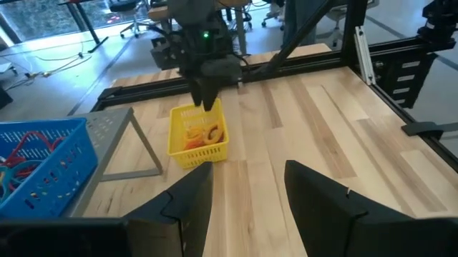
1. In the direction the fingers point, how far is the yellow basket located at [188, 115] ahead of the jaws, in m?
0.397
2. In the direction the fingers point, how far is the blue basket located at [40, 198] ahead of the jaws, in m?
0.067
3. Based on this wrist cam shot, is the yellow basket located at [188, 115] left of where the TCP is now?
yes
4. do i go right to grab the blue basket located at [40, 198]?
no
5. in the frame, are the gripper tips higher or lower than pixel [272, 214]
higher
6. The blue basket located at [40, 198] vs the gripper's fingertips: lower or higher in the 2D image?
lower
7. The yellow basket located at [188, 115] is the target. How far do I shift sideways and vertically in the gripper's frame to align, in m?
0.104 left and 0.087 down
